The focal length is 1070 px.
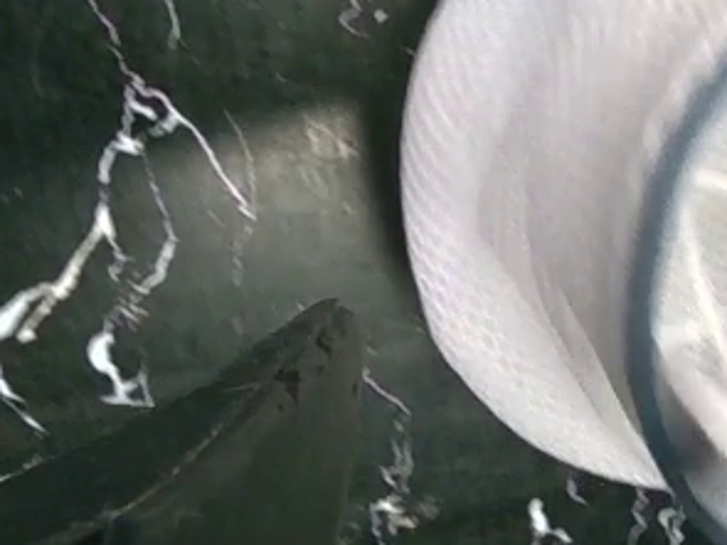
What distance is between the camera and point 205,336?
0.270m

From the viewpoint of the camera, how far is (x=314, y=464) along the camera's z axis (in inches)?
4.93

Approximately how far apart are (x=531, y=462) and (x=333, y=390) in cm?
17.7

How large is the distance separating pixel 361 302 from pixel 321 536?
14.6 centimetres

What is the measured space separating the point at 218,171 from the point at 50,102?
3.8cm

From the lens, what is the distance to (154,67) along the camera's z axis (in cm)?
24.5

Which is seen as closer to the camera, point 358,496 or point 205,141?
point 205,141

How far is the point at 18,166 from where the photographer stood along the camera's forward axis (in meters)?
0.248

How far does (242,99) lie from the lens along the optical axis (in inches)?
9.87

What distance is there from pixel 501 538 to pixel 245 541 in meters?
0.219

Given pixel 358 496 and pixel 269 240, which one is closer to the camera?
pixel 269 240

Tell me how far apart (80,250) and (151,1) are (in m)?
0.059

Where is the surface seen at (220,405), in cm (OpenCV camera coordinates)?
(-1.3, 1.3, 10.7)

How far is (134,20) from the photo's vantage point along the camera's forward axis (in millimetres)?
240

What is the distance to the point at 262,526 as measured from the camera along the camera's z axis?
0.350ft

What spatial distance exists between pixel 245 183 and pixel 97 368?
0.184 feet

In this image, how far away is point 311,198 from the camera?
26.2cm

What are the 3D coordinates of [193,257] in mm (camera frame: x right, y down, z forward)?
(-38, -4, 262)

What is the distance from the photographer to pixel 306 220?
263 millimetres

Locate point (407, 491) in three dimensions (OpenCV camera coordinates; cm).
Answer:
(1.3, 5.9, 29.6)
